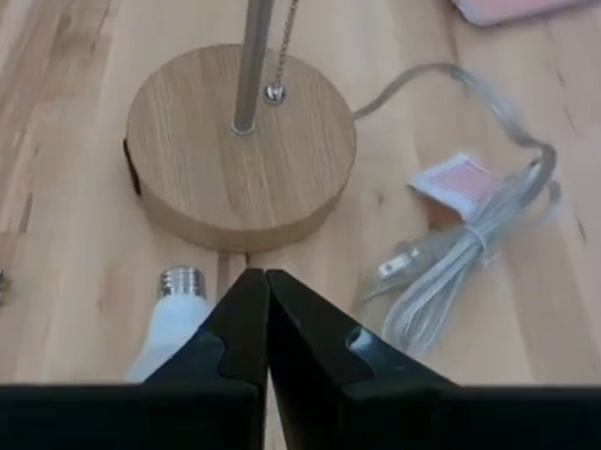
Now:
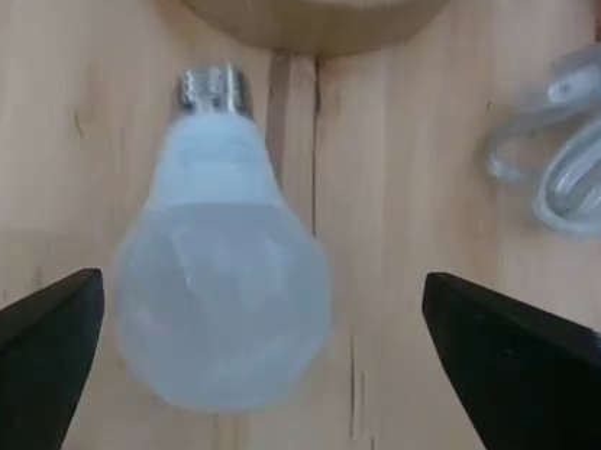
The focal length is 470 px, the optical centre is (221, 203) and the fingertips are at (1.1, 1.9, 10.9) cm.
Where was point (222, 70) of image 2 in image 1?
[183, 269]
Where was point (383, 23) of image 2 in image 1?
[278, 236]
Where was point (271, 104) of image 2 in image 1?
[219, 283]
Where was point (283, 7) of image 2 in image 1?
[217, 232]
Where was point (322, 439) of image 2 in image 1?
out of view
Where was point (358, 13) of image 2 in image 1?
[260, 233]
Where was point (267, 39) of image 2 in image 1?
[214, 246]
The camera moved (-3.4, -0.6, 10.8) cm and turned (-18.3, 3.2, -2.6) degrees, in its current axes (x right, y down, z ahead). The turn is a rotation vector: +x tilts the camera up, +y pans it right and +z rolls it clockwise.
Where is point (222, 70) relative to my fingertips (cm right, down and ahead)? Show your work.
Same point in image 1: (183, 269)
Lens distortion: small
Without the rotation = (183, 269) rotated by (18.3, -3.2, 2.6) degrees = (156, 115)
Parallax in x = 156 - 222 = -66 px
Pixels from centre = 156 - 221 = -65 px
Depth = (focal length × move right - pixels from centre × move ahead) / parallax = (470 × (-3.4) - (-65) × 10.8) / (-66) = (-1598 - (-702)) / (-66) = -896 / (-66) = 13.6 cm
Right of the camera = (x - centre x) × depth / focal length = (222 - 221) × 13.6 / 470 = 0.0 cm
Down from the camera = (y - centre y) × depth / focal length = (70 - 203) × 13.6 / 470 = -3.8 cm
Offset = (right, down, depth) - fingertips = (0.0, -3.8, 13.6) - (1.1, 1.9, 10.9) = (-1.1, -5.7, 2.7) cm
Between the fingers? no
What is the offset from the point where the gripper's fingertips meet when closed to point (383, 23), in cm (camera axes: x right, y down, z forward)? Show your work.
Same point in image 1: (278, 236)
Lens distortion: small
Without the rotation = (278, 236) rotated by (18.3, -3.2, 2.6) degrees = (254, 86)
Parallax in x = 254 - 383 = -129 px
Pixels from centre = 254 - 221 = 33 px
Depth = (focal length × move right - pixels from centre × move ahead) / parallax = (470 × (-3.4) - 33 × 10.8) / (-129) = (-1598 - 356.4) / (-129) = -1954.4 / (-129) = 15.2 cm
Right of the camera = (x - centre x) × depth / focal length = (383 - 221) × 15.2 / 470 = 5.2 cm
Down from the camera = (y - centre y) × depth / focal length = (23 - 203) × 15.2 / 470 = -5.8 cm
Offset = (right, down, depth) - fingertips = (5.2, -5.8, 15.2) - (1.1, 1.9, 10.9) = (4.1, -7.7, 4.3) cm
Between the fingers? no
